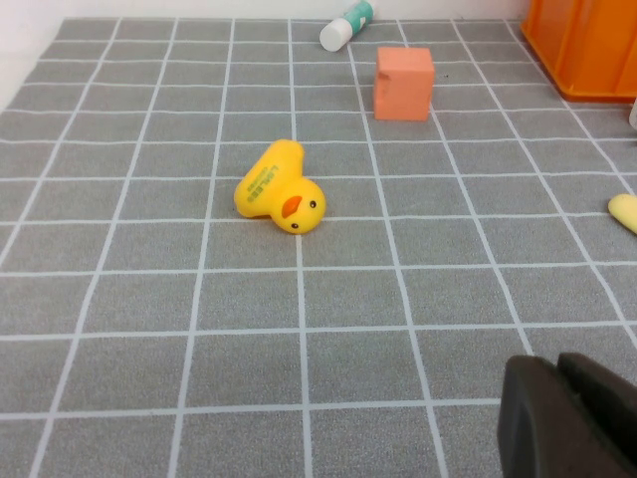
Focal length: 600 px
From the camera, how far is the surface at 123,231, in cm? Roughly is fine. approx. 32cm
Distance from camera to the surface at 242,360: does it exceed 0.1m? yes
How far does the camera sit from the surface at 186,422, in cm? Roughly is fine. approx. 23cm
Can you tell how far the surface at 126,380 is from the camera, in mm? approx. 248mm
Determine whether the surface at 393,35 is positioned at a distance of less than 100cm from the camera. yes
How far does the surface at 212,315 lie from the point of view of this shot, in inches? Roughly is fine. approx. 11in
